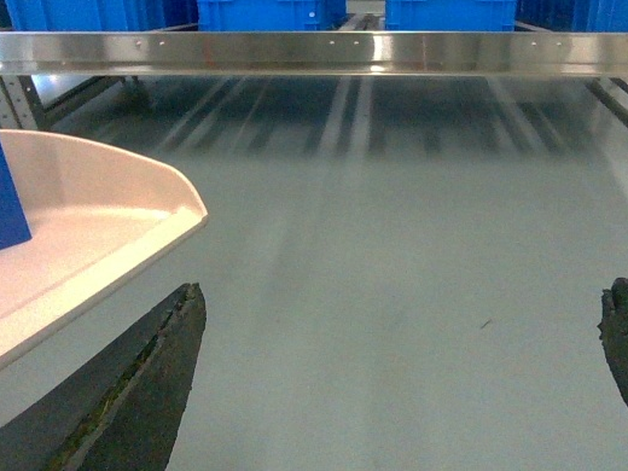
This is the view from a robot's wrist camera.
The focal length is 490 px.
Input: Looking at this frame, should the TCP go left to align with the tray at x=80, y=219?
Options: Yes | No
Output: Yes
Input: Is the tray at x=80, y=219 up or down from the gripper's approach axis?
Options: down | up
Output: down
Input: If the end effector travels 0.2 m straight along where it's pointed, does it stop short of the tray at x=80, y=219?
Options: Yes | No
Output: No
